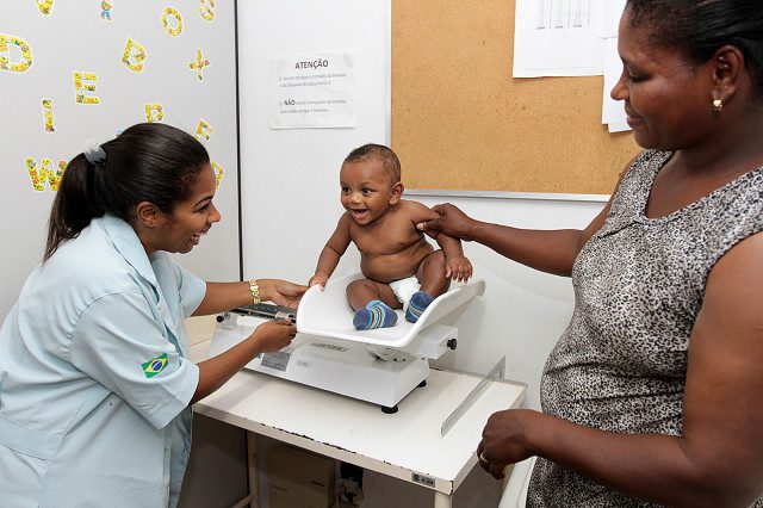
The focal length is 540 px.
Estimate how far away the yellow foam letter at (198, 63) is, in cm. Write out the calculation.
Edge pixels: (201, 49), (189, 69)
Actual size ≈ 8.0 cm
Size in the image = √((201 - 189)² + (69 - 49)²) = 23 px
Distance from the camera = focal length · actual size / size in the image = 540 · 8.0 / 23 = 187.8 cm
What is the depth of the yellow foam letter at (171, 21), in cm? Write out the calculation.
Edge pixels: (172, 7), (172, 36)
Actual size ≈ 9.2 cm
Size in the image = 36 - 7 = 29 px
Distance from the camera = focal length · actual size / size in the image = 540 · 9.2 / 29 = 171.3 cm
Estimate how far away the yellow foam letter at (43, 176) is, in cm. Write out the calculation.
Edge pixels: (24, 163), (67, 163)
Actual size ≈ 11.4 cm
Size in the image = 67 - 24 = 43 px
Distance from the camera = focal length · actual size / size in the image = 540 · 11.4 / 43 = 143.2 cm
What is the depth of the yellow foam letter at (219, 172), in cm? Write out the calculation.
Edge pixels: (212, 159), (219, 189)
Actual size ≈ 11.1 cm
Size in the image = √((219 - 212)² + (189 - 159)²) = 31 px
Distance from the camera = focal length · actual size / size in the image = 540 · 11.1 / 31 = 193.4 cm
